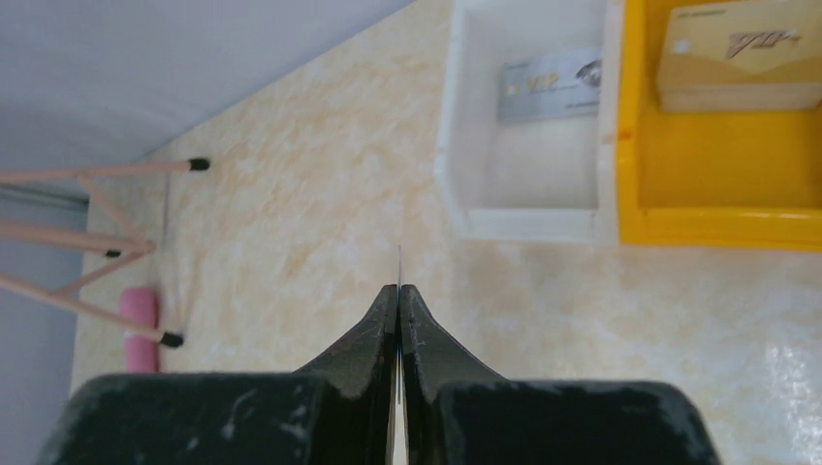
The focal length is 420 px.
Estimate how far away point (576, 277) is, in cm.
31.6
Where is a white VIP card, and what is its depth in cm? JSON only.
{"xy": [549, 89], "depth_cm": 34.5}
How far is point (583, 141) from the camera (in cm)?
32.7
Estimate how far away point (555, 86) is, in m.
0.343
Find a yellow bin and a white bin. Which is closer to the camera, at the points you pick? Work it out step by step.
Yellow bin: at (720, 170), depth ≈ 27.3 cm
White bin: at (523, 173), depth ≈ 35.0 cm
Depths: 27.3 < 35.0
Closer: yellow bin
